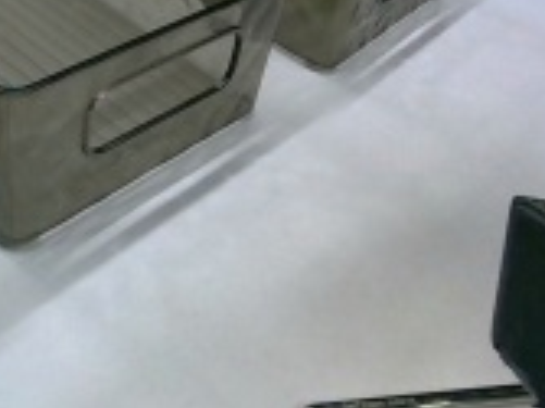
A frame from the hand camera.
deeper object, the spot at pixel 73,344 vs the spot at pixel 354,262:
the spot at pixel 354,262
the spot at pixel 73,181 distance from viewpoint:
0.259 m
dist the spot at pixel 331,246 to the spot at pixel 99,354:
0.108 m
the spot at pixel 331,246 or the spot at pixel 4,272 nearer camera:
the spot at pixel 4,272
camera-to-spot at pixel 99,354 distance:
0.238 m
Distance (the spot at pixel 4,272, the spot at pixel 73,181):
0.042 m
